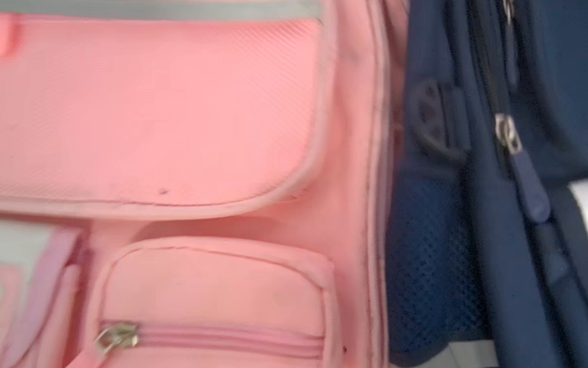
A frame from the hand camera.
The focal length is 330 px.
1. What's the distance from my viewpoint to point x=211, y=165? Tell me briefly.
Close to 16.5 centimetres.
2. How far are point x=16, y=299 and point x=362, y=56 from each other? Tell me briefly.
~19.6 centimetres
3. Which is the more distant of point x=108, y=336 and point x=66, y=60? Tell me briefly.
Probably point x=66, y=60.
